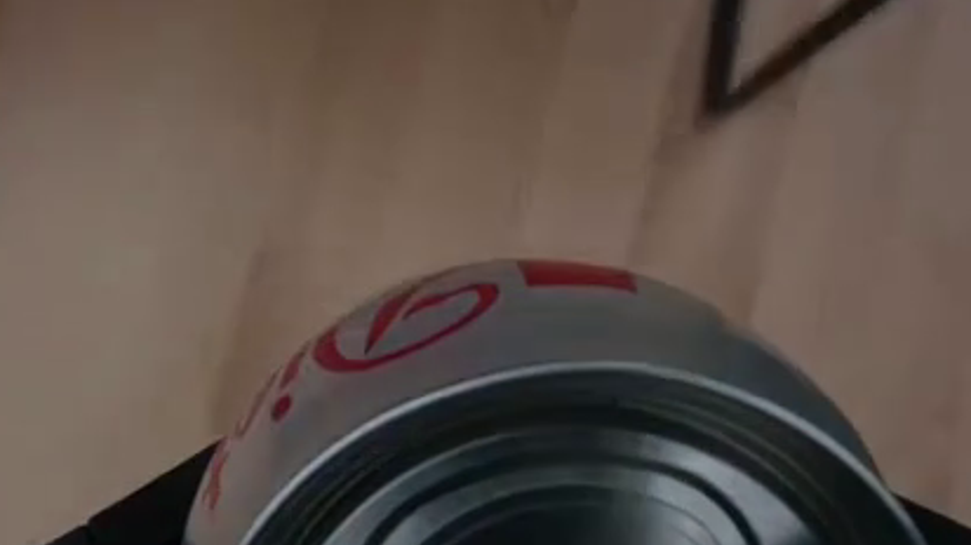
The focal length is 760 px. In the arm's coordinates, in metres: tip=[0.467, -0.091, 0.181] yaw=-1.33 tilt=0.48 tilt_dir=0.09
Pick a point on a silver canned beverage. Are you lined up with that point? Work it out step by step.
Silver canned beverage: at (553, 543)
Spot straight below the gripper: (496, 471)
Error right in the image ~ -0.002 m
Error up in the image ~ -0.004 m
Image right, in the arm's axes = (cos(yaw), sin(yaw)) = (cos(-1.33), sin(-1.33)) = (0.238, -0.971)
Image up, in the arm's axes = (-sin(yaw), cos(yaw)) = (0.971, 0.238)
Move = error right * image right + error up * image up = -0.002 * (0.238, -0.971) + (-0.004) * (0.971, 0.238) = (-0.004, 0.001) m
New position = tip + move = (0.467, -0.091) + (-0.004, 0.001) = (0.463, -0.090) m
Length of the move = sqrt((-0.004)**2 + 0.001**2) = 0.004 m
Lined up (within 0.02 m)? 0.004 < 0.02, so yes
